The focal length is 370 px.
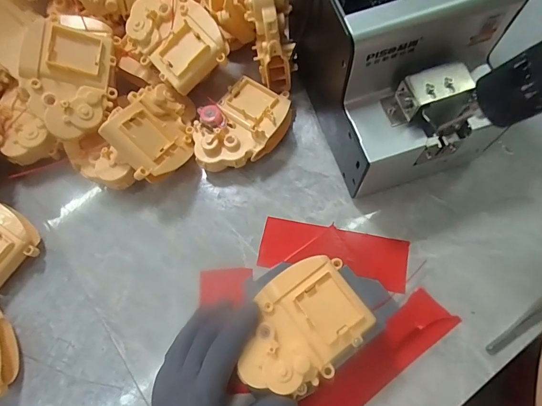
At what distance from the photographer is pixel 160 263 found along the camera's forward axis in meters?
0.339

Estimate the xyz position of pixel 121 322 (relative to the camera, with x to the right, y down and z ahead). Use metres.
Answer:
(-0.130, 0.104, 0.322)

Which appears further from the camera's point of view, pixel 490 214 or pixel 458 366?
pixel 490 214

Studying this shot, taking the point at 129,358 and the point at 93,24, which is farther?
the point at 93,24

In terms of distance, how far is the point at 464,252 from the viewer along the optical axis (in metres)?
0.331

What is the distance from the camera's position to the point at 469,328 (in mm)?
310

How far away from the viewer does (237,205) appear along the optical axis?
35.4 centimetres

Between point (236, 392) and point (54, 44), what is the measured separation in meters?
0.332

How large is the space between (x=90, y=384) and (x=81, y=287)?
8.2 cm

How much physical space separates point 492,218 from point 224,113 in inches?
10.44

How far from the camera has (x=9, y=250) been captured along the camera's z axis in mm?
313

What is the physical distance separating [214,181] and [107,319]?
156 mm

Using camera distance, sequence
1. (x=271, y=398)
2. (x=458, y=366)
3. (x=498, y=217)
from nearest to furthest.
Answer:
(x=271, y=398), (x=458, y=366), (x=498, y=217)

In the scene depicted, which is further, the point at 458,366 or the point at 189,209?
the point at 189,209

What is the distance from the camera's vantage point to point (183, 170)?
14.46 inches

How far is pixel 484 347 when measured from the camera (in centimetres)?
30.4

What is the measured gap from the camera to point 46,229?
0.354 metres

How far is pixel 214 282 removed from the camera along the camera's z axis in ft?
1.079

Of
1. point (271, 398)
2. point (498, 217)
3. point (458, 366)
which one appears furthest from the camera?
point (498, 217)

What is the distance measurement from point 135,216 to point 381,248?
233 millimetres

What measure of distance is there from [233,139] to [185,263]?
4.78 inches

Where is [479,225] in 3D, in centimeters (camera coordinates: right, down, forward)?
(19.0, 2.0, 33.9)

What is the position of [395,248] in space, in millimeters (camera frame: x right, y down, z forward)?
(112, 41, 334)
